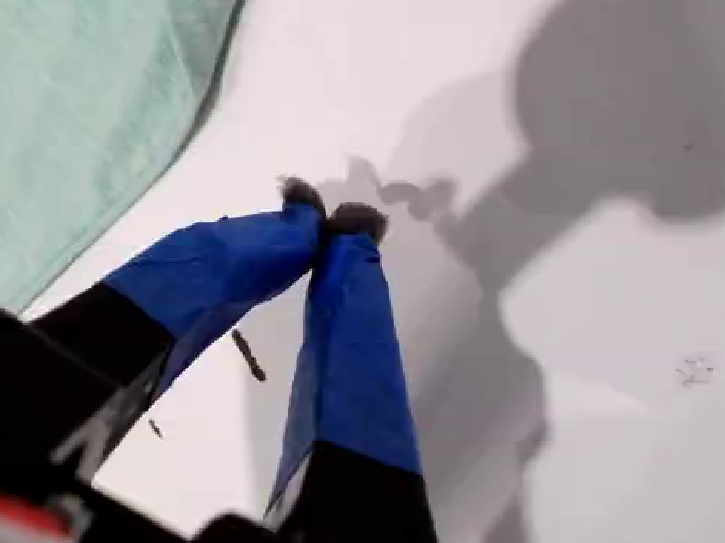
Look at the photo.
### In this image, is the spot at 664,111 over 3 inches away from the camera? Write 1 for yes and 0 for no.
1

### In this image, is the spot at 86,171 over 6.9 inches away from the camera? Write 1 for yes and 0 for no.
1

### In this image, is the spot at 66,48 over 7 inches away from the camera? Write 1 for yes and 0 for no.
1

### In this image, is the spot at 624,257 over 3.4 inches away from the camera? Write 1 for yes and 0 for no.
1

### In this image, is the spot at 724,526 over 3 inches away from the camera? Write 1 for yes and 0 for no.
1

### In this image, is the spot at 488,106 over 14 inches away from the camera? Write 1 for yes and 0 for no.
0

